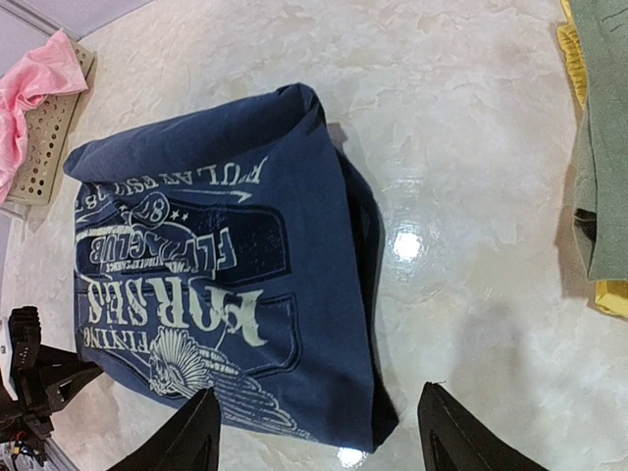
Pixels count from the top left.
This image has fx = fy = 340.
[request] Relative to my fingertips, how far to the side is the navy printed tee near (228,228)?
[reply] About 2.3 in to the left, I think.
[request] how far till the fingertips are even with the navy printed tee
[reply] About 5.4 in, forward only.
